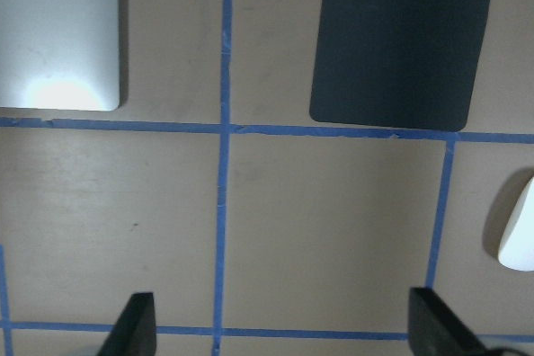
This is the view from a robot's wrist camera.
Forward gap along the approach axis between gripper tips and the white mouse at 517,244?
11.3 inches
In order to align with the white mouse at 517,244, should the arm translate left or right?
Right
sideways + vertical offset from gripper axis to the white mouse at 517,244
11.0 inches to the right; 3.1 inches down
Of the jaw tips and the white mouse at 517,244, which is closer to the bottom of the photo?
The jaw tips
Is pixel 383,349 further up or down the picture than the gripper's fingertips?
Down
